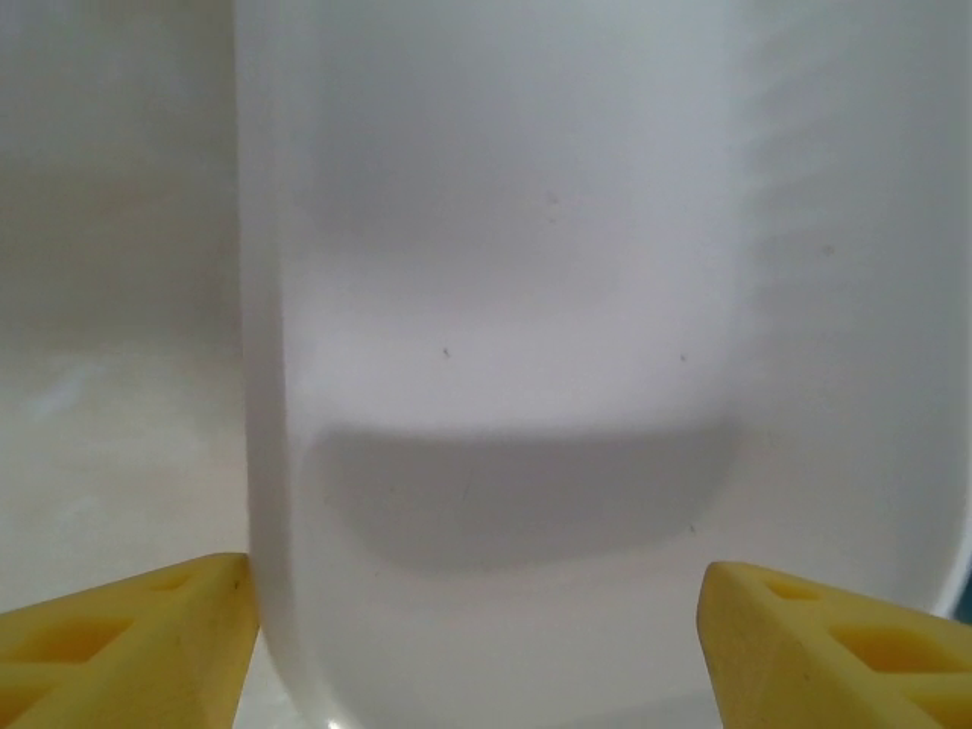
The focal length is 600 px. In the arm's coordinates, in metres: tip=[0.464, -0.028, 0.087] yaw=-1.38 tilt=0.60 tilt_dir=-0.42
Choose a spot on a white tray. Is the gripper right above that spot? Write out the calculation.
White tray: at (605, 274)
Going straight down, the gripper lands at: (381, 502)
Gap right in the image ≈ 0.067 m
Gap up in the image ≈ 0.066 m
Image right, in the arm's axes = (cos(yaw), sin(yaw)) = (cos(-1.38), sin(-1.38)) = (0.190, -0.982)
Image up, in the arm's axes = (-sin(yaw), cos(yaw)) = (0.982, 0.190)
Move = gap right × image right + gap up × image up = 0.067 × (0.190, -0.982) + 0.066 × (0.982, 0.190) = (0.078, -0.053) m
New position = tip + move = (0.464, -0.028) + (0.078, -0.053) = (0.542, -0.081) m
Distance to move = √(0.078² + (-0.053)²) = 0.094 m
Lined up (within 0.02 m)? 0.094 ≥ 0.02, so no
